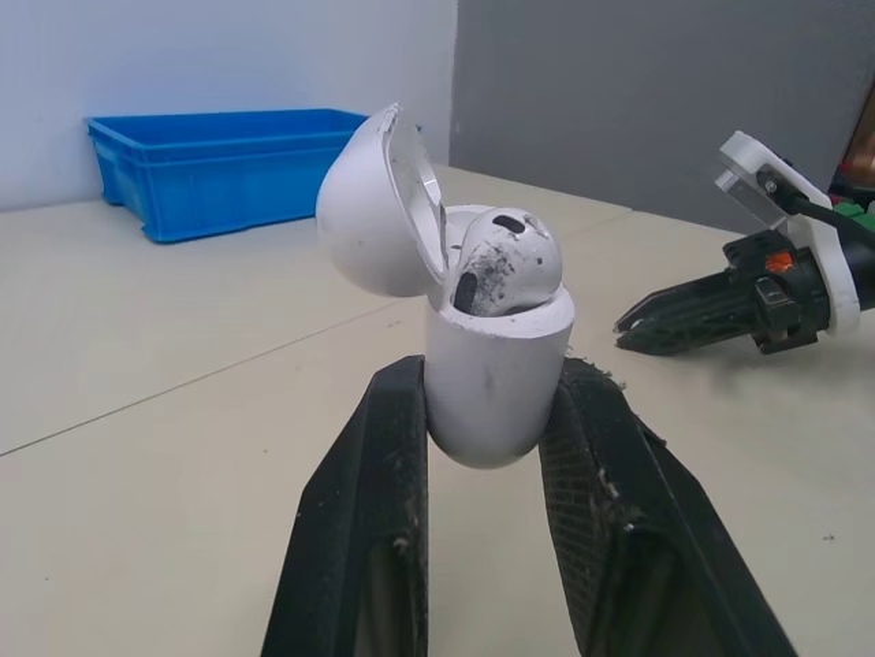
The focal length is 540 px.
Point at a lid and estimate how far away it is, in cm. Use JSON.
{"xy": [380, 218], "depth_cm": 6.5}
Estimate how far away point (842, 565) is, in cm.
19.0
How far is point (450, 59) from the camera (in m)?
0.846
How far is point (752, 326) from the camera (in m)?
0.283
